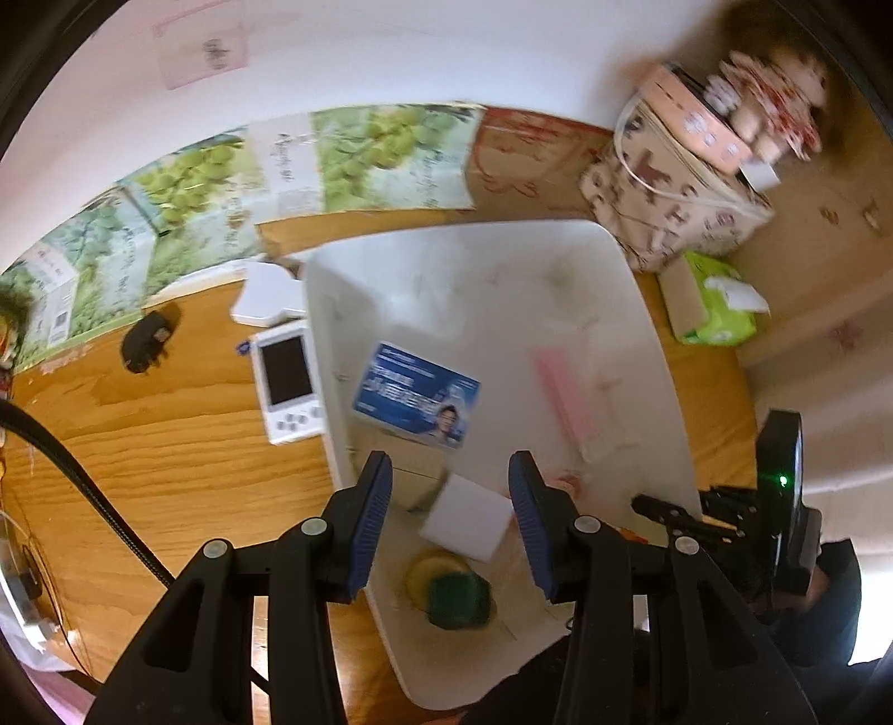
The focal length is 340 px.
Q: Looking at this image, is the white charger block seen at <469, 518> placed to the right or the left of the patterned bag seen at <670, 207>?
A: left
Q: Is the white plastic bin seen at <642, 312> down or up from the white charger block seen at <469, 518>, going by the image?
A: up
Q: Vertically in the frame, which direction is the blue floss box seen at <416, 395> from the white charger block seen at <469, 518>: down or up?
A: up
